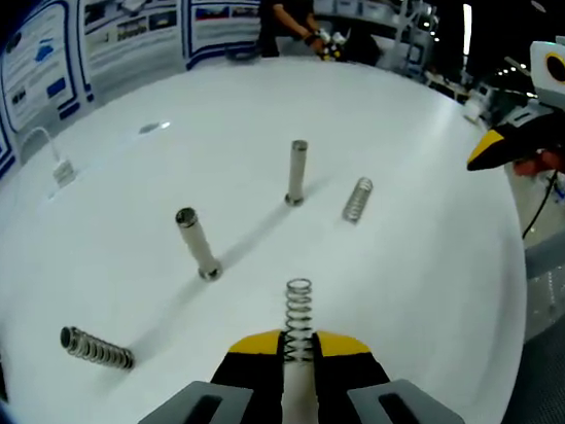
[INFO] front-most of point (481,254), point (447,161): point (481,254)
[INFO] farther from viewpoint point (385,271) vs point (420,339): point (385,271)
[INFO] camera depth of point (285,99) (cm): 40.2
[INFO] depth at point (218,261) (cm): 14.8
[INFO] distance from point (420,339) to point (285,99) (cm): 43.9
[INFO] point (423,120) camera distance (cm): 42.2
[INFO] direct distance point (481,254)–point (423,120) (cm): 40.4
